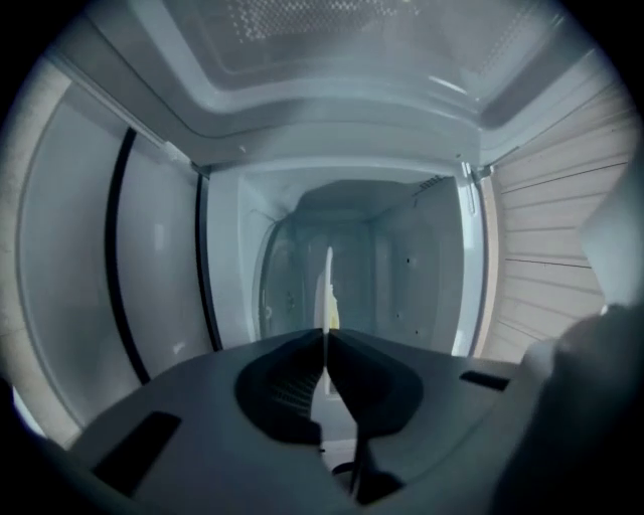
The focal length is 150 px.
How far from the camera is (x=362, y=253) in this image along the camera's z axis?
1.087 ft

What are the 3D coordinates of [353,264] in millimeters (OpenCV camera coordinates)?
(69, 19, 333)

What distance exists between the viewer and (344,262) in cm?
33.1

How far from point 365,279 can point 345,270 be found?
0.170 ft

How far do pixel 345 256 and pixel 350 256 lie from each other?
11mm

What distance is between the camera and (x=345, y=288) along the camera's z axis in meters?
0.34

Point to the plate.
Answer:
[327, 282]

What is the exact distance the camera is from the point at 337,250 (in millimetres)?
328

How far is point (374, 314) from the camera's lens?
339mm

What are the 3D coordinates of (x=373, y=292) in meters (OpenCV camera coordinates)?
(0.118, 0.085, 0.336)

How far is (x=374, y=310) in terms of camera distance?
339 millimetres

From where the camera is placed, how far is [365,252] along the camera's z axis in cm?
33.1

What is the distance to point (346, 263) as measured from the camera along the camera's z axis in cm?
33.2
